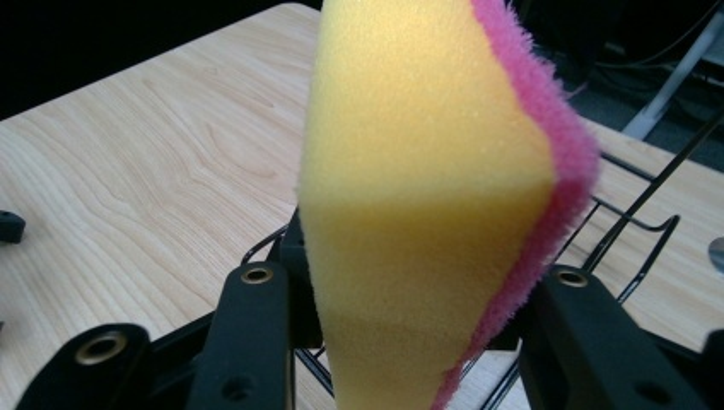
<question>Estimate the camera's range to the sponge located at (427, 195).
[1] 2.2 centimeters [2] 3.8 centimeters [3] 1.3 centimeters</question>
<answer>2</answer>
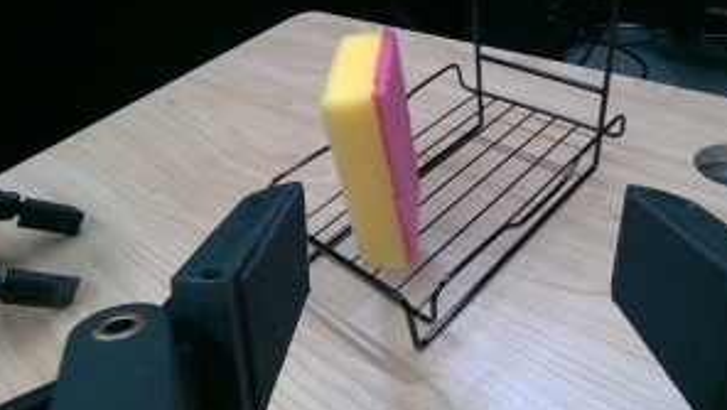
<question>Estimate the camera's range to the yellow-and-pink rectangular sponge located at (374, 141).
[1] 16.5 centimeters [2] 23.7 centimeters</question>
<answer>2</answer>
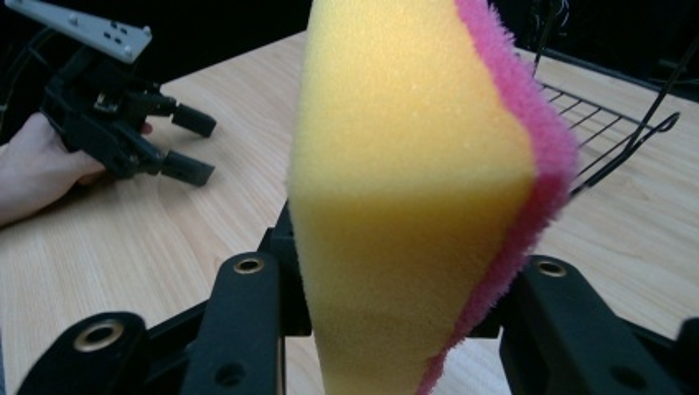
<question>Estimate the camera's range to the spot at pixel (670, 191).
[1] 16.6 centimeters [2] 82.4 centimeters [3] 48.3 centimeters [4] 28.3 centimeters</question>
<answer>4</answer>
